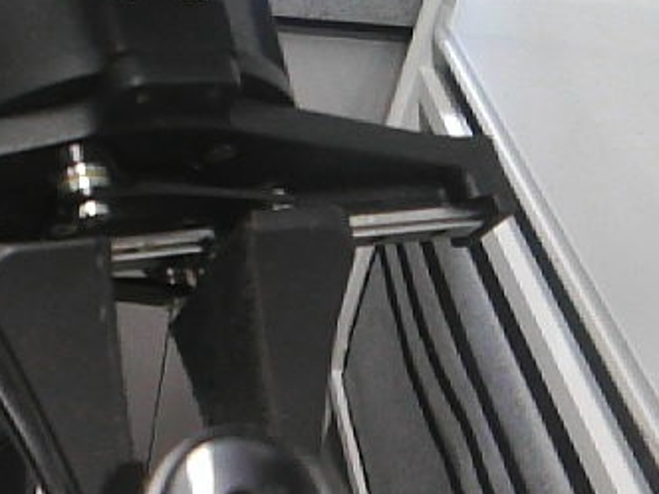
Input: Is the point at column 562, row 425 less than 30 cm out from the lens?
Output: No
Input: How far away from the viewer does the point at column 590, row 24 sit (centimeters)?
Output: 58.9 cm
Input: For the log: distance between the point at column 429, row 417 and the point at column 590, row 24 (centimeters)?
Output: 31.7 cm
